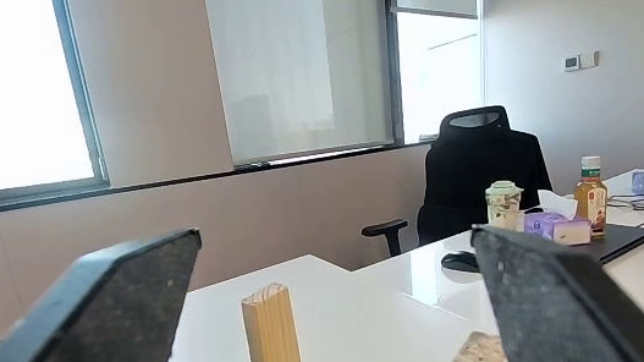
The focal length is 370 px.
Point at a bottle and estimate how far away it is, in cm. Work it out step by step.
Pixel: (590, 192)
Endpoints: (588, 220), (593, 157)
Size in pixels = √((593 - 588)² + (220 - 157)²) = 63 px
True size ≈ 15.8 cm
Distance = focal length × true size / size in pixels = 370 × 15.8 / 63 = 92.8 cm
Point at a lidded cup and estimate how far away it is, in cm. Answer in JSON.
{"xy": [505, 203], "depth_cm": 98.6}
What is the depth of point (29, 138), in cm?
128.2
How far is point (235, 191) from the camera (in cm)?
154.2
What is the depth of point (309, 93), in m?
1.833
